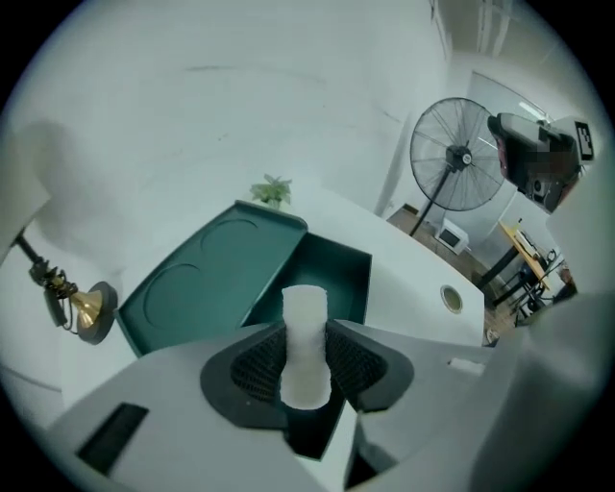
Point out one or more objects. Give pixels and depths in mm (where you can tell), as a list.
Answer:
- green box [338,278]: 252 mm
- white cylinder [305,308]
- small plant [271,191]: 346 mm
- worktop [413,280]: 270 mm

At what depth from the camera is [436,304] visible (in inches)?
9.06

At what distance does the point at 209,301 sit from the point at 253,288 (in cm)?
5.6

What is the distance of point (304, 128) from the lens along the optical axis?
31.4 cm

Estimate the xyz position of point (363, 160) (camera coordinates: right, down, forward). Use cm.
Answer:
(25.2, -38.1, 56.5)

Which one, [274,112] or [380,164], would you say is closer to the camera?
[274,112]

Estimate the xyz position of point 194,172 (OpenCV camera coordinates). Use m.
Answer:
(-0.211, -0.140, 0.215)

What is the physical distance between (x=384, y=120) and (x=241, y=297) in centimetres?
87.1

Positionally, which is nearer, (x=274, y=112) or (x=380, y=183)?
(x=274, y=112)

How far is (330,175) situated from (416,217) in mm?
1911

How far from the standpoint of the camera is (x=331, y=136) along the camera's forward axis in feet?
1.260

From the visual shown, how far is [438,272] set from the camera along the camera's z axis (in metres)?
0.285

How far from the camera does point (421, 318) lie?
0.700 feet

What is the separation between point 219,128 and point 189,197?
0.144 meters

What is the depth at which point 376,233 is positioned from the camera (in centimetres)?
37.0

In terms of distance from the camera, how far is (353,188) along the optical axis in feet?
2.042

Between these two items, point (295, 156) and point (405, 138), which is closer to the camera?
point (295, 156)

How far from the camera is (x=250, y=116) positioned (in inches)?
8.77
